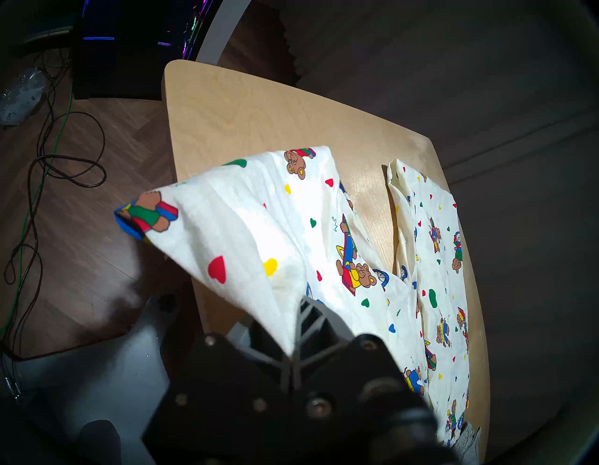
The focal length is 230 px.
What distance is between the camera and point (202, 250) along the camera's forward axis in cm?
9.3

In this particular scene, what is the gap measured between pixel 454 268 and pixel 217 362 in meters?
0.47

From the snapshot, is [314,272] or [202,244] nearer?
[202,244]

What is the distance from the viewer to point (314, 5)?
1.27m

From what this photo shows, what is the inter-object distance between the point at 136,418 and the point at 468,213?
1.39m

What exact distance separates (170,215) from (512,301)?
1.21 meters

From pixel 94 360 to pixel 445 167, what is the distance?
4.765ft

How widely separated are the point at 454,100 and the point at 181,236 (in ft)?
3.83

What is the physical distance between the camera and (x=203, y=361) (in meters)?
0.07

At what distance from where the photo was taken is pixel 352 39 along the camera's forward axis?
3.671 feet

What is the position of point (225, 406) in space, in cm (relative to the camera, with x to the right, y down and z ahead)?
(-1.7, 4.4, 5.1)

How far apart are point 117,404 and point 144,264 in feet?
1.48

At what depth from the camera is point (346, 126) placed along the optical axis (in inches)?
12.03

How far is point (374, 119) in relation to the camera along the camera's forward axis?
1.188ft

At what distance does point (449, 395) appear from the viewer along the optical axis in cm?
29.1

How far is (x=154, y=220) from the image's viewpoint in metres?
0.09

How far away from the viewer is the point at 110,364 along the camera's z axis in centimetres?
54.2

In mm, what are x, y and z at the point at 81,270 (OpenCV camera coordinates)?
(-694, 127, 630)

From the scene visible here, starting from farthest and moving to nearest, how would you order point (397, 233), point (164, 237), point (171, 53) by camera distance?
point (171, 53) → point (397, 233) → point (164, 237)

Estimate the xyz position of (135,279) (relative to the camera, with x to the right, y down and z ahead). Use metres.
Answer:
(-0.547, 0.164, 0.726)

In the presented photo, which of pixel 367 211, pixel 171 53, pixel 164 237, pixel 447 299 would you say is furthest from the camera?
pixel 171 53

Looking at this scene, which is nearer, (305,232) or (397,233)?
(305,232)

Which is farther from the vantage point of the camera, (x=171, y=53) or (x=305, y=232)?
(x=171, y=53)
